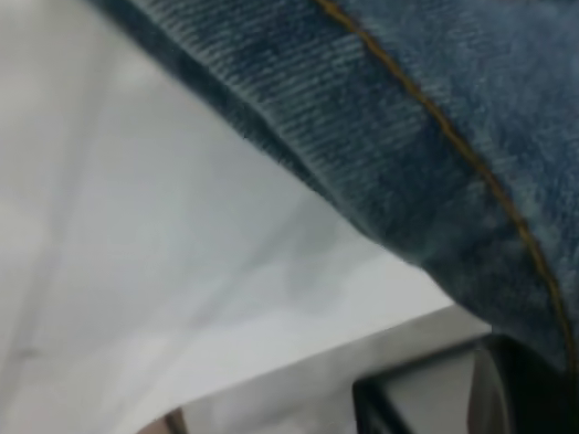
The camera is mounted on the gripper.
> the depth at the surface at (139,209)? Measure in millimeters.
About 185 mm from the camera.
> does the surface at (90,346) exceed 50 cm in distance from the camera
No.
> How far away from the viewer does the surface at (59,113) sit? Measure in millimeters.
Roughly 168 mm.
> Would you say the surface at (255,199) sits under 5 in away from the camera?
No.
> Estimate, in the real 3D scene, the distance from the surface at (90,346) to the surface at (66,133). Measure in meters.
About 0.064 m apart.
